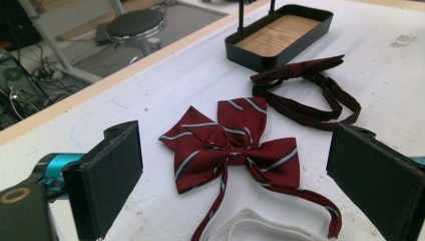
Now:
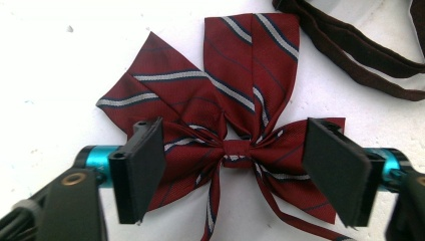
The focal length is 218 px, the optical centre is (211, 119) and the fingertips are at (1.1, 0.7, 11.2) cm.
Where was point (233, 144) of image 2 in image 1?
[234, 149]
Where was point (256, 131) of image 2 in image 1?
[246, 143]
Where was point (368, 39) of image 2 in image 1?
[300, 104]
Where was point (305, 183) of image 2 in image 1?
[278, 170]
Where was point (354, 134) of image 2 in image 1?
[304, 148]
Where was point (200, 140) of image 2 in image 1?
[215, 147]
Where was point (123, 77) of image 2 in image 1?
[175, 126]
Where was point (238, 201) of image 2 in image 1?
[239, 186]
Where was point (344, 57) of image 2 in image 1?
[290, 111]
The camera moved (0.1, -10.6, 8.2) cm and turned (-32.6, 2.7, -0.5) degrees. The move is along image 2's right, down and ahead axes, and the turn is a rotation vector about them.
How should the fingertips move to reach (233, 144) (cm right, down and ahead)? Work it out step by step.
In image 1: (234, 149)
Lens distortion: small
With the camera's turn undone = (234, 149) rotated by (32.6, -2.7, 0.5) degrees = (225, 19)
Parallax in y = 19 - 144 = -125 px
Pixels from centre = 19 - 119 = -100 px
Depth = (focal length * move down - pixels from centre * move ahead) / parallax = (218 * (-10.6) - (-100) * 8.2) / (-125) = (-2310.8 - (-820)) / (-125) = -1490.8 / (-125) = 11.9 cm
Right of the camera = (x - centre x) * depth / focal length = (233 - 211) * 11.9 / 218 = 1.2 cm
Down from the camera = (y - centre y) * depth / focal length = (144 - 119) * 11.9 / 218 = 1.4 cm
From the fingertips = (right, down, depth) - fingertips = (1.2, 1.4, 11.9) - (1.1, 0.7, 11.2) = (0.1, 0.7, 0.7) cm
Is that point where the fingertips would close? yes
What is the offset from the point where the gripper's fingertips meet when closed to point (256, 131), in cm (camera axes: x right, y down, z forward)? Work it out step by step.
In image 1: (246, 143)
Lens distortion: small
With the camera's turn undone = (246, 143) rotated by (32.6, -2.7, 0.5) degrees = (239, 12)
Parallax in y = 12 - 131 = -119 px
Pixels from centre = 12 - 119 = -107 px
Depth = (focal length * move down - pixels from centre * move ahead) / parallax = (218 * (-10.6) - (-107) * 8.2) / (-119) = (-2310.8 - (-877.4)) / (-119) = -1433.4 / (-119) = 12.0 cm
Right of the camera = (x - centre x) * depth / focal length = (256 - 211) * 12.0 / 218 = 2.5 cm
Down from the camera = (y - centre y) * depth / focal length = (131 - 119) * 12.0 / 218 = 0.7 cm
From the fingertips = (right, down, depth) - fingertips = (2.5, 0.7, 12.0) - (1.1, 0.7, 11.2) = (1.4, 0.0, 0.8) cm
Is that point where the fingertips would close? maybe
